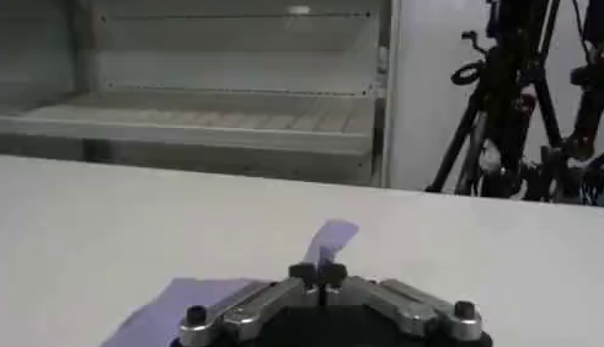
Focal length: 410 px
Is the separation between the T-shirt at pixel x=144, y=346 and the camera under 100 mm?
no
Could you check if the surface at x=283, y=169 is closer to the camera than 3000 mm?
yes
The surface at x=226, y=270 or the surface at x=395, y=64: which one is farther away from the camera?
As for the surface at x=226, y=270 and the surface at x=395, y=64, the farther away is the surface at x=395, y=64.
Is the camera closer to the surface at x=487, y=28 than to the surface at x=107, y=151?
yes
Camera distance of the surface at x=341, y=132 (mm)?
In this image, the depth of the surface at x=341, y=132 is roughly 818 mm.
distance from camera to the surface at x=169, y=135 (mm)?
The surface at x=169, y=135 has a depth from the camera of 877 mm.
Distance, the T-shirt at pixel x=144, y=346 to the surface at x=395, y=64 (mm)?
In the real scene, the T-shirt at pixel x=144, y=346 and the surface at x=395, y=64 are separated by 962 mm, point to point.
